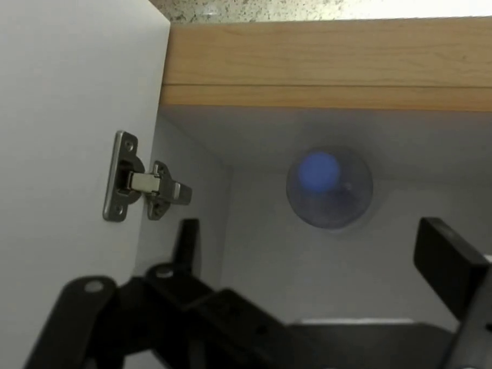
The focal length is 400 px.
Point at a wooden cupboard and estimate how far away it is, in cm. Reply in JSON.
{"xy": [369, 62], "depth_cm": 28.2}
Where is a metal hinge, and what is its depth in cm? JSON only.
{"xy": [143, 183], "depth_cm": 29.1}
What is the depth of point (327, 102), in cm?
28.5
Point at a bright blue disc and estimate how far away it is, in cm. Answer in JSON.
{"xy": [318, 171], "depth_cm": 29.7}
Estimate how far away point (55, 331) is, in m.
0.09
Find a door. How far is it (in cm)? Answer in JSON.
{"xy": [6, 135], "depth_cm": 19.0}
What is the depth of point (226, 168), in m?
0.54
